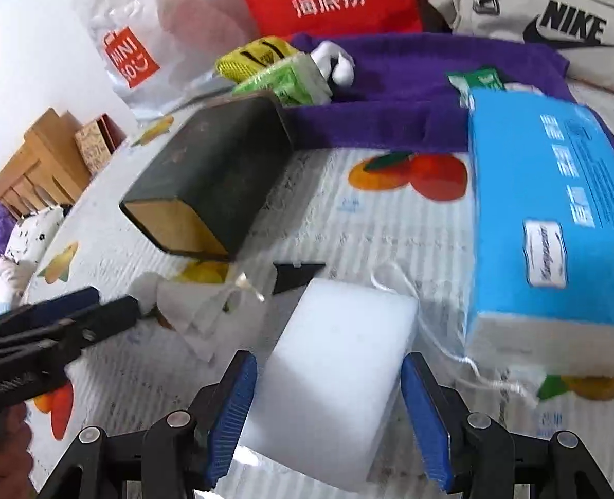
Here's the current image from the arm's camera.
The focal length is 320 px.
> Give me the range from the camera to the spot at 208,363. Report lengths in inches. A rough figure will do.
About 6 inches.
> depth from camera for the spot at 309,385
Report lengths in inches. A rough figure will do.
Roughly 4 inches from the viewpoint.
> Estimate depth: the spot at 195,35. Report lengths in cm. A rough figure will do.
About 35 centimetres from the camera.
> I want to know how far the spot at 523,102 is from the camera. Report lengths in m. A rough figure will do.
The spot at 523,102 sits about 0.14 metres away.
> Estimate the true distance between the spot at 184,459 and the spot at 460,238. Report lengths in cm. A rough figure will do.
That's roughly 17 centimetres.
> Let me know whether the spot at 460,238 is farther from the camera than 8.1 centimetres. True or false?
True
